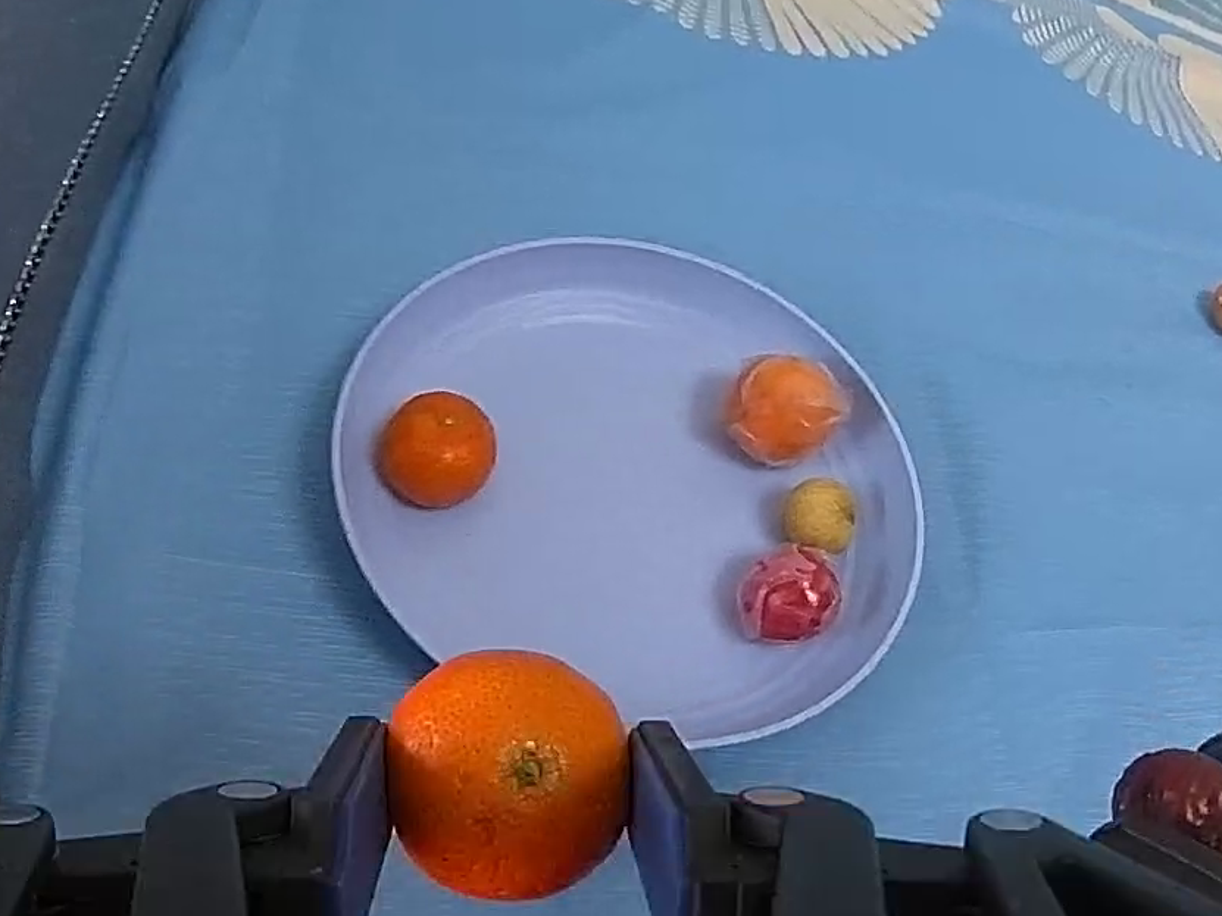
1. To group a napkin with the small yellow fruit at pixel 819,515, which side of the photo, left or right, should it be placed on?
right
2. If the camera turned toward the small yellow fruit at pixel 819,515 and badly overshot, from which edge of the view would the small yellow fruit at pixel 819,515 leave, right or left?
left
